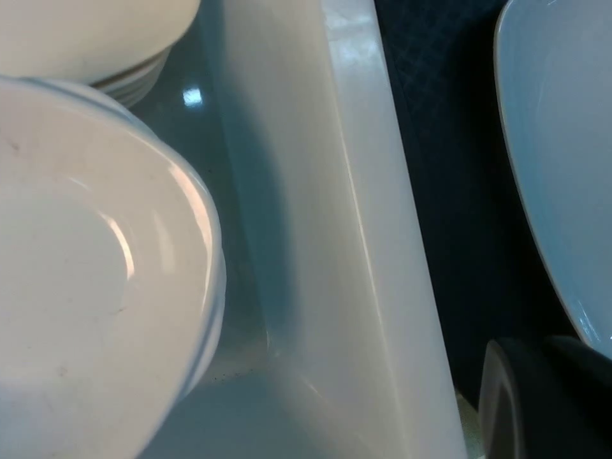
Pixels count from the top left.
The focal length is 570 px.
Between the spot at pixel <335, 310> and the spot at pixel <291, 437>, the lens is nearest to the spot at pixel <335, 310>.
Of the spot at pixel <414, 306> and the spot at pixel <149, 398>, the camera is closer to the spot at pixel <414, 306>.
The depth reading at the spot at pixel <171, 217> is 20.2 cm.
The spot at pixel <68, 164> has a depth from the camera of 20.3 cm.
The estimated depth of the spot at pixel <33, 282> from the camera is 20.8 cm.
